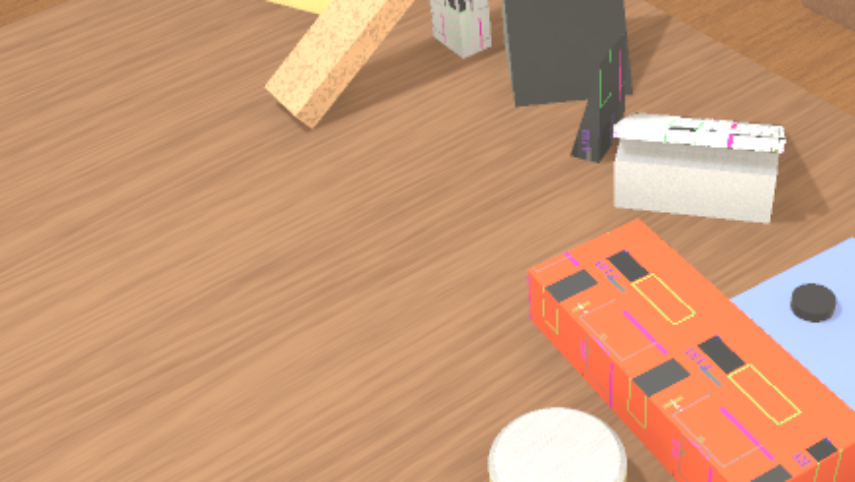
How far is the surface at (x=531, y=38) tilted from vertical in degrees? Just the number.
44
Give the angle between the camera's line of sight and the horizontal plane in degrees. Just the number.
41
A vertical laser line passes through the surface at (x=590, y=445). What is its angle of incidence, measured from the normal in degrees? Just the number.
0
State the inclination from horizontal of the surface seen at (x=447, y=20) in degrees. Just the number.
90
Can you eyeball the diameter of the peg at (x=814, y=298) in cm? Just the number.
3
